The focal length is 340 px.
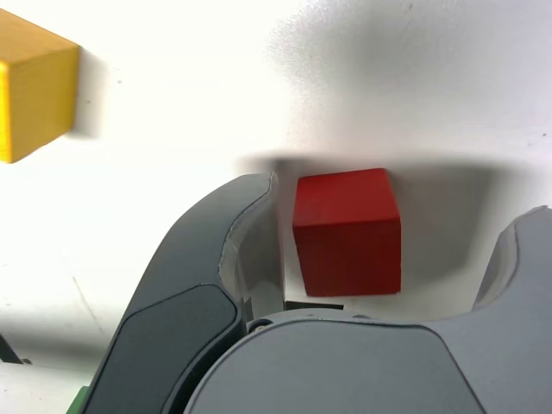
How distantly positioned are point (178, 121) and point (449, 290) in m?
0.171

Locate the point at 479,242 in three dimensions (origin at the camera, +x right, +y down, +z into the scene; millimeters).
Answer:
(105, 18, 169)

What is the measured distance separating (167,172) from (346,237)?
9.4 cm

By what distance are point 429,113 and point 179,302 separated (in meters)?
0.122

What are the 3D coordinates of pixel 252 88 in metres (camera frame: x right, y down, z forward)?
(-0.009, -0.050, 0.141)

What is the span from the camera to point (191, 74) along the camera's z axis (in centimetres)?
14.0

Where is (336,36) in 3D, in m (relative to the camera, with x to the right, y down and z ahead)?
(0.024, -0.064, 0.126)

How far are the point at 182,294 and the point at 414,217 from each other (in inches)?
5.09

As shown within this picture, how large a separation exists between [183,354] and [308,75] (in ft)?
0.370

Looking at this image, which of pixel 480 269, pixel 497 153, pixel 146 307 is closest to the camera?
pixel 146 307

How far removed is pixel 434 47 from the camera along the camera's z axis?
12.4 centimetres

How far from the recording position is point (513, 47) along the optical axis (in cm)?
12.2

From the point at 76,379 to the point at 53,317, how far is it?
0.087m

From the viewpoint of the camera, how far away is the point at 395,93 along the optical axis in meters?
0.135

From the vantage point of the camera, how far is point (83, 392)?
29.9 centimetres

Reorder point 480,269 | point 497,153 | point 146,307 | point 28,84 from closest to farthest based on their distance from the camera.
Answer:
point 146,307 < point 28,84 < point 497,153 < point 480,269

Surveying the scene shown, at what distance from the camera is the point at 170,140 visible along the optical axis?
0.158 metres

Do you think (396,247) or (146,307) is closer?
(146,307)

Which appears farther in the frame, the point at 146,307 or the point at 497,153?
the point at 497,153

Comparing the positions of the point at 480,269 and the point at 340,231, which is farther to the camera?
the point at 480,269

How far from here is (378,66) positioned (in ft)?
0.428

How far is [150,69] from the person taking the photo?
0.141 meters

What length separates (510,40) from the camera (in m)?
0.120
